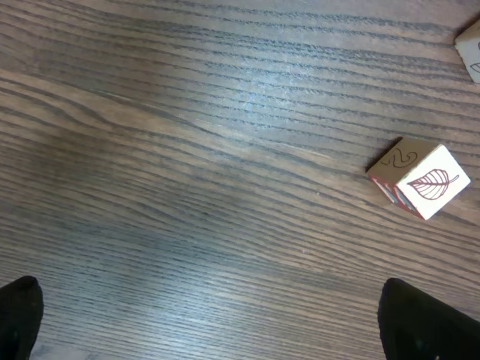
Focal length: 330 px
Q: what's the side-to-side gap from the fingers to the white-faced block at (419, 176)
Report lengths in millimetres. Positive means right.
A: 109
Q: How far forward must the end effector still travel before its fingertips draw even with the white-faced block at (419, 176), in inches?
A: 3.1
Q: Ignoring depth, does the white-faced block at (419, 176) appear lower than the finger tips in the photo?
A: no
